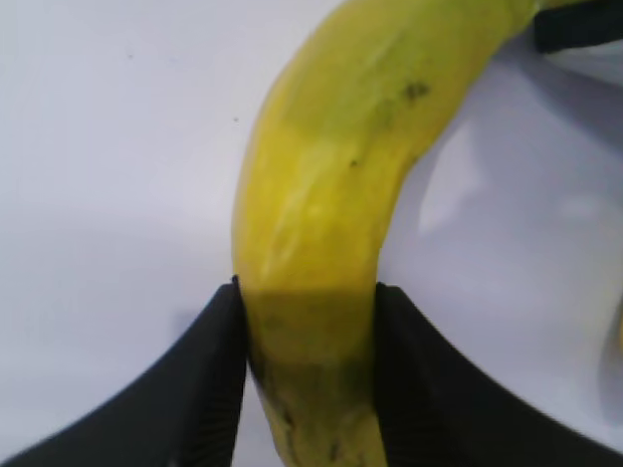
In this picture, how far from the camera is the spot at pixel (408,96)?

Roughly 9.1 cm

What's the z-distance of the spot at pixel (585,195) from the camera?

Roughly 16.6 cm

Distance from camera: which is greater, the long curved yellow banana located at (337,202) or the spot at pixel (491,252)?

The spot at pixel (491,252)

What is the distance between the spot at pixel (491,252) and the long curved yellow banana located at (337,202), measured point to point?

Roughly 9.2 cm

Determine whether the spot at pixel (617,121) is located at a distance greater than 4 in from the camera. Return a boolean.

True

